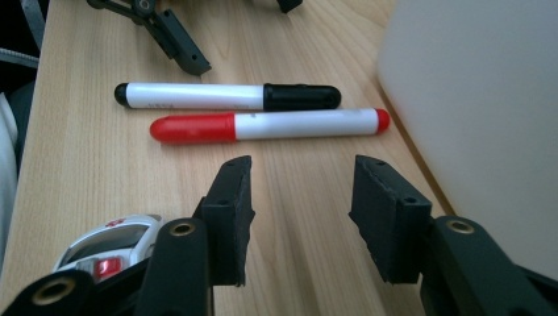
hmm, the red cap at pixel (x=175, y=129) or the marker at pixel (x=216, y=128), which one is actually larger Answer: It'd be the marker.
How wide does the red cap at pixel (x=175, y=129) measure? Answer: 1.6cm wide.
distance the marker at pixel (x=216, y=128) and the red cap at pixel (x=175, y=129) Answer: Just about 2.2cm.
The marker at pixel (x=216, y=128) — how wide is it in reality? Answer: 1.4cm wide.
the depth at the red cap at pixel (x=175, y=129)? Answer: It's roughly 15.8cm from the lens.
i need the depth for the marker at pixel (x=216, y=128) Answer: Somewhere near 16.0cm.
